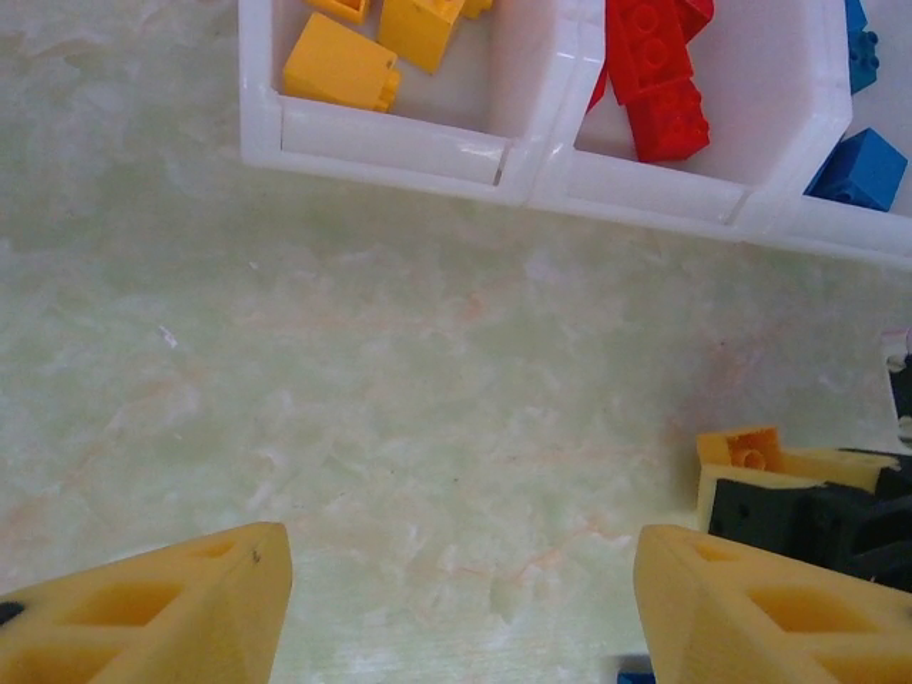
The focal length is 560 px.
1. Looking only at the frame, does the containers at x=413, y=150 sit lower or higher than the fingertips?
The containers at x=413, y=150 is higher in the frame.
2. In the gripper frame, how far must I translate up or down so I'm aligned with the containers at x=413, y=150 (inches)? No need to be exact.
That's 1 inch up, gripper frame.
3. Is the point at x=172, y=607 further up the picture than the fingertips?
No.
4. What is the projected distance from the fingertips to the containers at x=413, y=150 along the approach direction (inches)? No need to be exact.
The containers at x=413, y=150: 7 inches.
